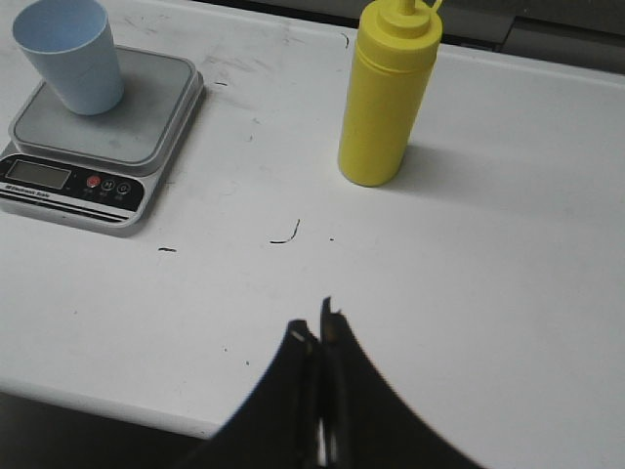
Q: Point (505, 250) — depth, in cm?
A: 44 cm.
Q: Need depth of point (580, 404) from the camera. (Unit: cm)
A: 38 cm.
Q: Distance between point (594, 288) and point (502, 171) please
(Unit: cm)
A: 14 cm.
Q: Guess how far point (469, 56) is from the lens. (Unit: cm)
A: 58 cm.
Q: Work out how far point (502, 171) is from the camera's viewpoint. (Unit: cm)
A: 49 cm.
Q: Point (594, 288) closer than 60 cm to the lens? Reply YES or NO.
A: YES.
